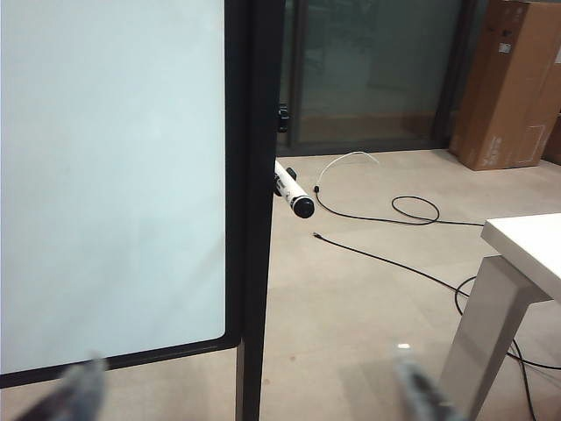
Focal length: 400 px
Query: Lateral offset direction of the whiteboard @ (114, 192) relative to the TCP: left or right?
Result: Left.
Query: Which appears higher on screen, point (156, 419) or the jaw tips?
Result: The jaw tips.
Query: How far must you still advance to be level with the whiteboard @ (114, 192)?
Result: Approx. 186 mm.
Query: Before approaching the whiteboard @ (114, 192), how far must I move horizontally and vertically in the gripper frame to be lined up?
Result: Left by 117 mm / down by 58 mm.
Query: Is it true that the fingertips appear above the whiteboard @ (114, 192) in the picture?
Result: No.
